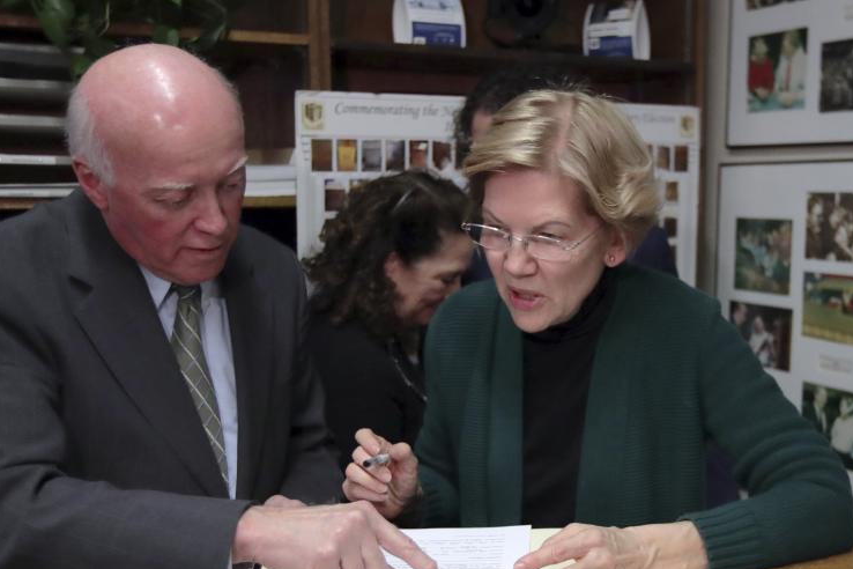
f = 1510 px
What's the spatial distance between the woman pointing at paper at (598, 386) and the woman's eyeglasses at (528, 242)?
A. 2.2 ft B. 1.1 ft C. 0.5 ft
C

Estimate the distance from the camera to the woman's eyeglasses.
A. 4.7 ft B. 1.2 ft C. 2.4 ft D. 0.6 ft
A

